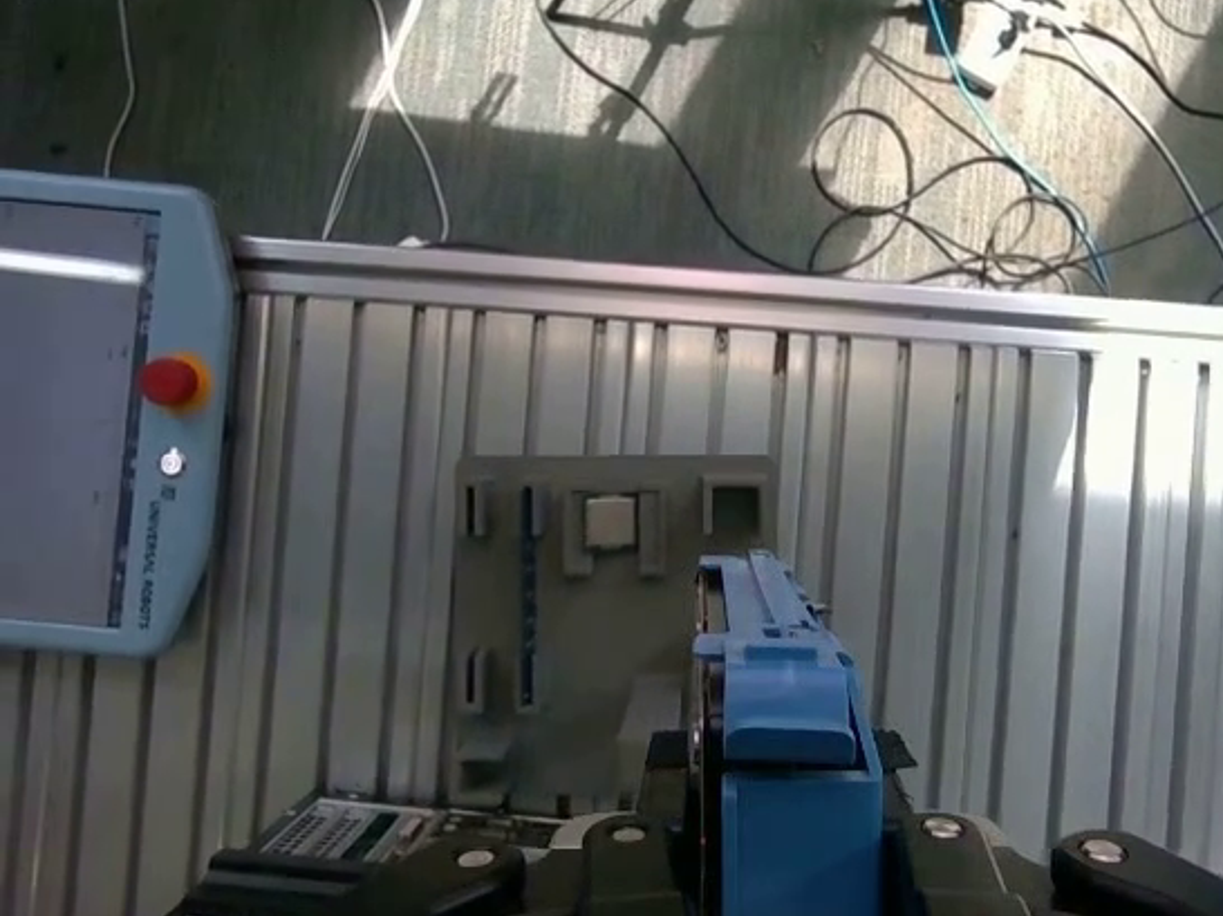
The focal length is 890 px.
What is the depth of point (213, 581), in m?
0.581
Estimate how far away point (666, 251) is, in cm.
143.2
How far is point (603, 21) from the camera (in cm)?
144.1
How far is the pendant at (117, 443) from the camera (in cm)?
55.6
